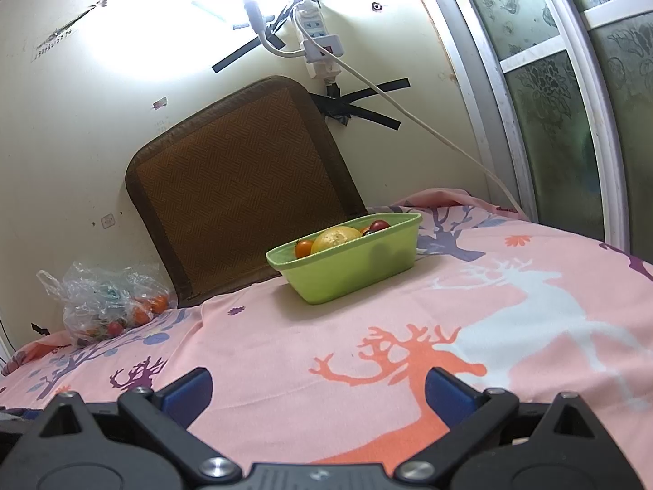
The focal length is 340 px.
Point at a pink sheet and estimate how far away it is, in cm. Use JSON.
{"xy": [537, 312], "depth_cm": 19.8}
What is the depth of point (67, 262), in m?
0.623
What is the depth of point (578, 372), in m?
0.138
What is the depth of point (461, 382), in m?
0.114
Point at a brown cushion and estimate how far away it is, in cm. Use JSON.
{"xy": [253, 172], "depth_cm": 56.9}
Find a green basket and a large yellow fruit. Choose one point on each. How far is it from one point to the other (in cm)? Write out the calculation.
Green basket: at (343, 269), depth ≈ 34.2 cm
Large yellow fruit: at (338, 234), depth ≈ 37.0 cm
Gap in the image plane ≈ 4.0 cm
Depth gap = 37.0 - 34.2 = 2.8 cm
Total distance = sqrt(gap in the image plane^2 + depth gap^2) = sqrt(4.0^2 + 2.8^2) = 4.9 cm
